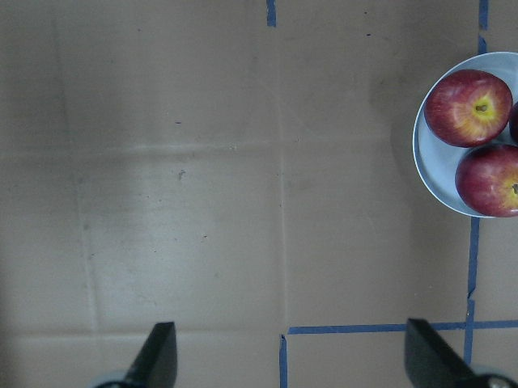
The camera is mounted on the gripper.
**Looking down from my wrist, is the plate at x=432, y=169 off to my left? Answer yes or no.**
no

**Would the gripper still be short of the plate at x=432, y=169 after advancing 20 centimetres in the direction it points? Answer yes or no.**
yes

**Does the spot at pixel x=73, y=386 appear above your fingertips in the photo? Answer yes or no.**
no

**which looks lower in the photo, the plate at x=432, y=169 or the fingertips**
the fingertips

